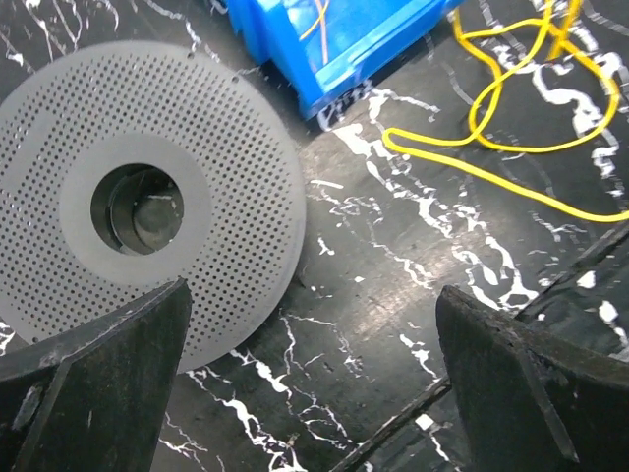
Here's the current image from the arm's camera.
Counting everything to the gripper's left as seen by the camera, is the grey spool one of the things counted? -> yes
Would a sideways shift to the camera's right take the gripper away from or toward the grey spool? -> away from
